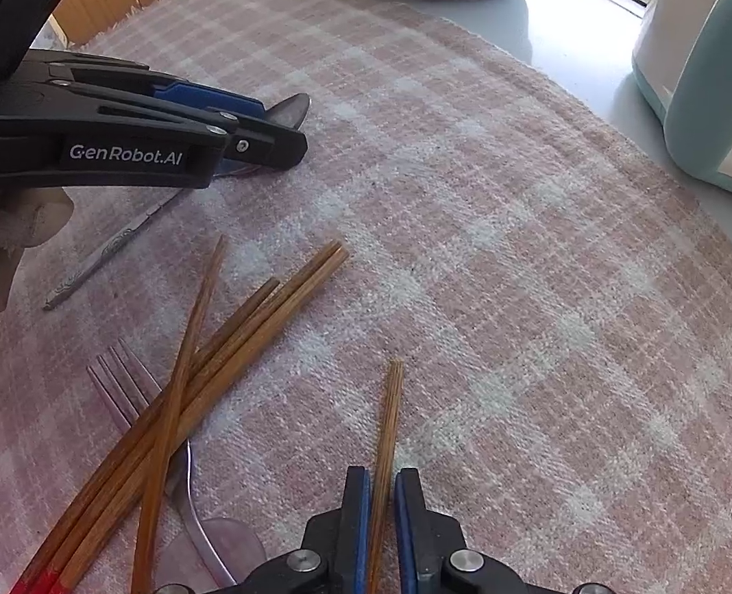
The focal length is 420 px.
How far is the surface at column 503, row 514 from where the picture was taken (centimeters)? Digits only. 11.1
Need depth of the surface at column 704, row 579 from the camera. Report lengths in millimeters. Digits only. 87
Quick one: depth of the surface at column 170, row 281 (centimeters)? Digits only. 16.3
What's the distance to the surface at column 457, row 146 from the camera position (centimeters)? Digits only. 17.8
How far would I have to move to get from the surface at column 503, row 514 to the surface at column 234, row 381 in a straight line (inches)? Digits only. 3.9
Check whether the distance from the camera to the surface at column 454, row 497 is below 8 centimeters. no
